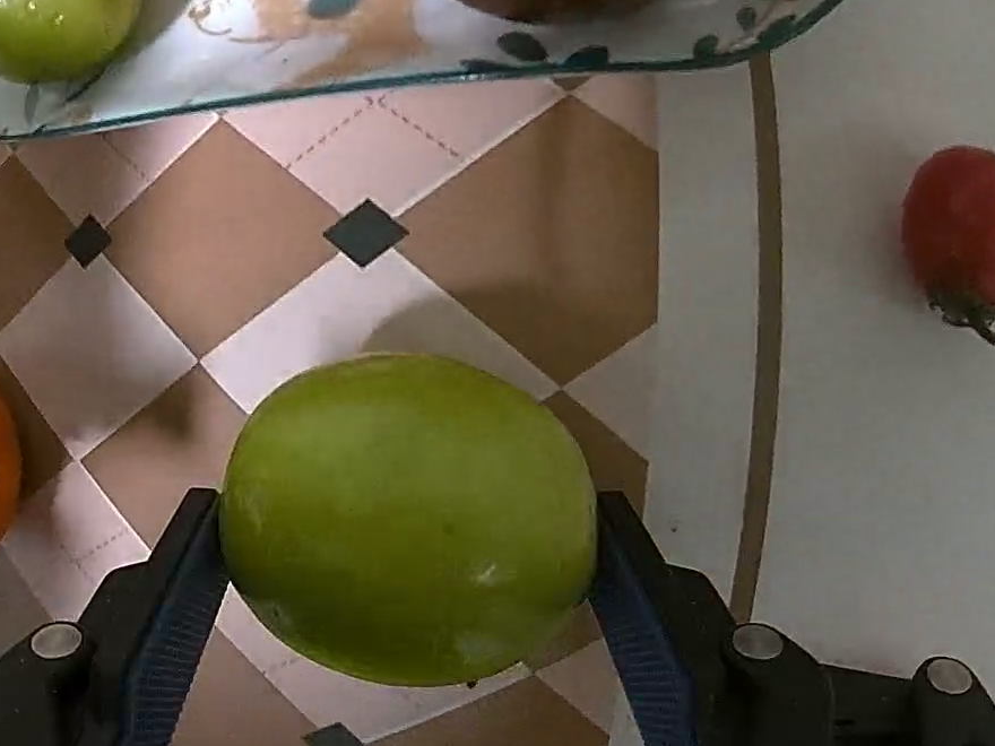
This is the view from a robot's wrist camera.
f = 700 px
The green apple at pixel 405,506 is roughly 5.6 cm across.
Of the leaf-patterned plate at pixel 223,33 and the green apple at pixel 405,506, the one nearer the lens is the green apple.
